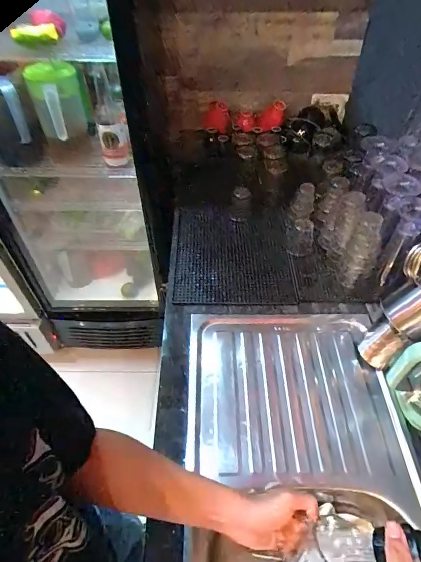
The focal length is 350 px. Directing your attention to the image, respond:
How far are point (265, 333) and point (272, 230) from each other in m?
0.347

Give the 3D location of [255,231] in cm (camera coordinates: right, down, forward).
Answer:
(12.8, -14.1, 101.1)

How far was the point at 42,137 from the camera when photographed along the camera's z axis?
3.232 feet

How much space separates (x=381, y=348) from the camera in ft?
2.308

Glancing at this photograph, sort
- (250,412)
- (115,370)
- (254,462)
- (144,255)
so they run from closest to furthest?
(254,462) → (250,412) → (144,255) → (115,370)

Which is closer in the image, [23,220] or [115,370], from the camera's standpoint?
[23,220]

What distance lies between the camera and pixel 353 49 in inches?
48.59

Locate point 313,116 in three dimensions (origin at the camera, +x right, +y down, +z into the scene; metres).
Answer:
(0.381, -0.607, 1.307)

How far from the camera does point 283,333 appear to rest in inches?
30.62

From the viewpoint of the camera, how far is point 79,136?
0.983 metres

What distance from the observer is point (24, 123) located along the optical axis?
3.115 ft

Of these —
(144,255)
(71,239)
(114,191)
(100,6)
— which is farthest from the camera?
(144,255)

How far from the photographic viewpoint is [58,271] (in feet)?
4.991

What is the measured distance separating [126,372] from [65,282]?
498mm

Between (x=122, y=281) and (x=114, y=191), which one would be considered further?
(x=122, y=281)

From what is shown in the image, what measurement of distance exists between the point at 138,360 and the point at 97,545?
1.246m

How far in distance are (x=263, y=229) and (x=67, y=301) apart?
3.024ft

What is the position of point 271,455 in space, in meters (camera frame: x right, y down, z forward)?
(0.107, 0.306, 0.620)

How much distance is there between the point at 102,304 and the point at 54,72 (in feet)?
2.857

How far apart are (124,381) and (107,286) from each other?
45.4 cm

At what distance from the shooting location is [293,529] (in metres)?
0.445

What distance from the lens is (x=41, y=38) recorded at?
80.4 centimetres
